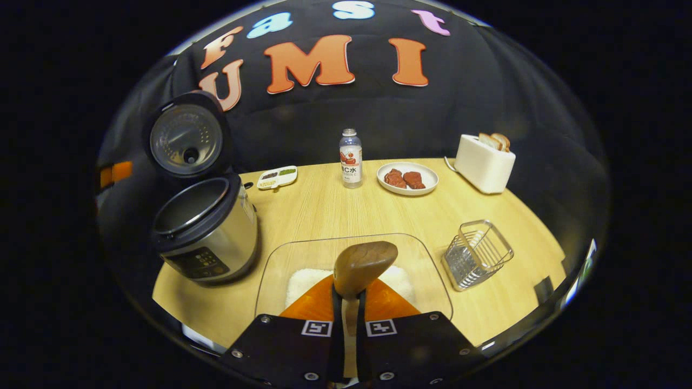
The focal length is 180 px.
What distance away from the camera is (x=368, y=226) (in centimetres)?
41.9

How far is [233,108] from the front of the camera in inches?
24.17

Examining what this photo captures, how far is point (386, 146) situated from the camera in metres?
0.778

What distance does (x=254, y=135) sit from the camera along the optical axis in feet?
2.413

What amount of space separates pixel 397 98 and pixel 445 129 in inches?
11.69

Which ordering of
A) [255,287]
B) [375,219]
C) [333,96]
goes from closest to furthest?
[255,287] < [375,219] < [333,96]

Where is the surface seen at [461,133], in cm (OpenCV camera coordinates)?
(58.8, -38.5, 69.1)

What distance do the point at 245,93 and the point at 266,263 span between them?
32.36 inches

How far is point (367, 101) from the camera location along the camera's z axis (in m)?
0.631

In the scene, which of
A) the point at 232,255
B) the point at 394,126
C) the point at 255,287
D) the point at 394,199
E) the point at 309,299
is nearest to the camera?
the point at 309,299

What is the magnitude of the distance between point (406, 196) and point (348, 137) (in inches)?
10.77

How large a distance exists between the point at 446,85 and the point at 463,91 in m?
0.101

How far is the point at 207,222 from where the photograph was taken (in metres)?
0.204

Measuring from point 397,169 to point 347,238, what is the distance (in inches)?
15.82

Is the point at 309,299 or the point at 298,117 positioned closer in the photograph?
the point at 309,299

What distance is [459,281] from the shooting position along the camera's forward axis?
0.207 metres

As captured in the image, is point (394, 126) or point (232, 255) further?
point (394, 126)

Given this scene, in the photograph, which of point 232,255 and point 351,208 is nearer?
point 232,255

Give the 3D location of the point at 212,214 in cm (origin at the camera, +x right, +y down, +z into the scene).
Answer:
(-22.3, 2.8, 22.0)

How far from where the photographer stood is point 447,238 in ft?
1.144

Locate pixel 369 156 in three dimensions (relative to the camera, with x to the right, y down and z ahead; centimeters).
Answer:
(10.6, -23.6, 81.9)

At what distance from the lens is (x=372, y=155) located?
2.678ft

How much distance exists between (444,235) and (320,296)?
36.1 cm
